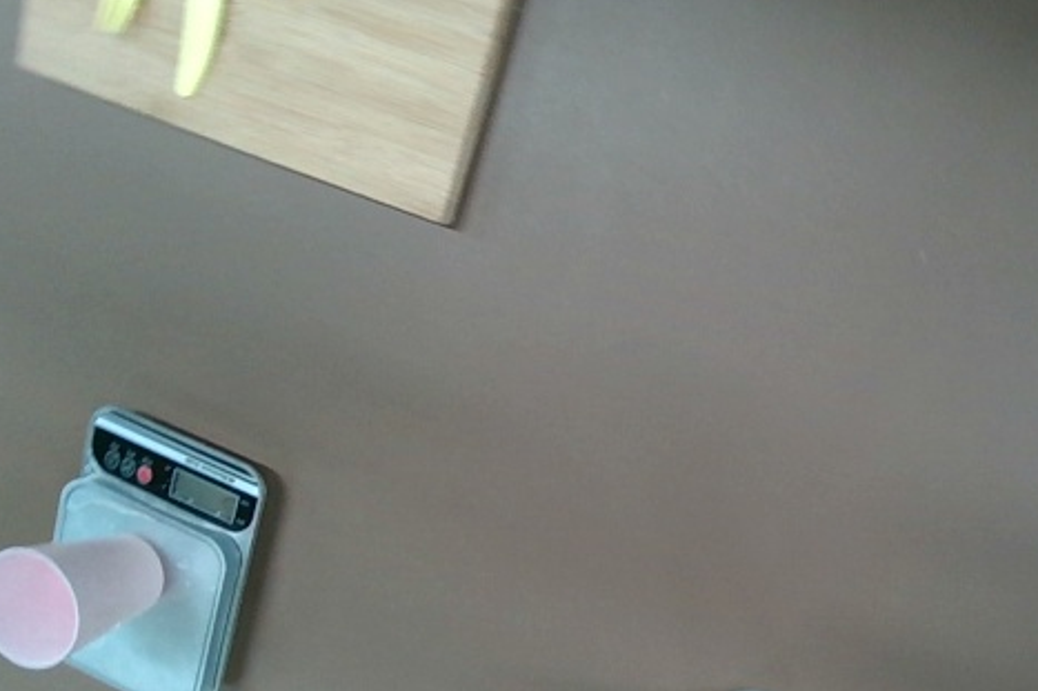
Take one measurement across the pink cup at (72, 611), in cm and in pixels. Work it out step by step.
True span ≈ 6.6 cm
Edges: (65, 543), (77, 649)
Span in the image = √((77 - 65)² + (649 - 543)²) = 107 px
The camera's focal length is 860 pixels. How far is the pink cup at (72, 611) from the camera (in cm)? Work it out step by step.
Depth = focal length · true span / span in the image = 860 · 6.6 / 107 = 53.0 cm
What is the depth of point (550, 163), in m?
0.52
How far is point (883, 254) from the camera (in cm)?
48.5
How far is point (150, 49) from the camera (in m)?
0.56
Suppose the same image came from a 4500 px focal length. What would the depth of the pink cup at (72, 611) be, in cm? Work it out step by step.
Depth = focal length · true span / span in the image = 4500 · 6.6 / 107 = 277.6 cm
